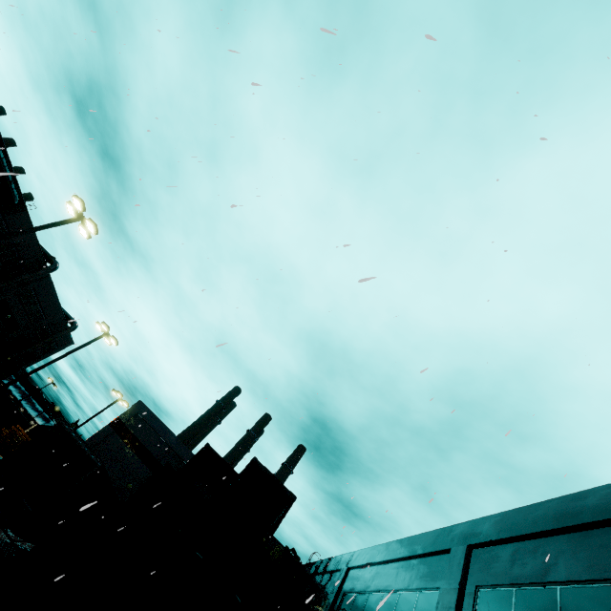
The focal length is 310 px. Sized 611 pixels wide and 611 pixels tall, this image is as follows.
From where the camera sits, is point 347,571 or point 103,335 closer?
point 347,571

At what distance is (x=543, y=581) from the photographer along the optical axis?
8.38 metres

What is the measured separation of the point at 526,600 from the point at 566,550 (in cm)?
183

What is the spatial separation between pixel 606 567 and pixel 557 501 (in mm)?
2152

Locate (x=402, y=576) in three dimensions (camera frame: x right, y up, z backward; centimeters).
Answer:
(443, -1238, -1398)

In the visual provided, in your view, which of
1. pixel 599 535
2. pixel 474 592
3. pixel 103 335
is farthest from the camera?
pixel 103 335

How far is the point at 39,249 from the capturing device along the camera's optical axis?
133 ft

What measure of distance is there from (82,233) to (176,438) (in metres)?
21.8

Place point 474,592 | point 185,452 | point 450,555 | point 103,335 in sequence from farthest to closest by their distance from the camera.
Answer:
point 185,452
point 103,335
point 450,555
point 474,592

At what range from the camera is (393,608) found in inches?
520

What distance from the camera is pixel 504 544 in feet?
33.8

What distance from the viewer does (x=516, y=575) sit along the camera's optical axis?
9.19 m

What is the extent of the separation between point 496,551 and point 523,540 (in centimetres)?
114

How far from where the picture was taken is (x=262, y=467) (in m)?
13.6

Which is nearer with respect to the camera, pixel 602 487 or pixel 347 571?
pixel 602 487

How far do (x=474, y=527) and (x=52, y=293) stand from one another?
5729 centimetres

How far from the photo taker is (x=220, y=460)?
52.9 ft

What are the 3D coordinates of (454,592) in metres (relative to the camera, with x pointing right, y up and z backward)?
(5.12, -9.84, -10.48)

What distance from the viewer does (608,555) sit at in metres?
7.48

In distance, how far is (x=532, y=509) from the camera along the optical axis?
10.0m

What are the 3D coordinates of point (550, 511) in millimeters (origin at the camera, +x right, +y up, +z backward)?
(7527, -6324, -9391)

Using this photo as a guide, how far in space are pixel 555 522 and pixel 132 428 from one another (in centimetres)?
3293

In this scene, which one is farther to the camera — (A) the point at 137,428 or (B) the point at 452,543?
(A) the point at 137,428
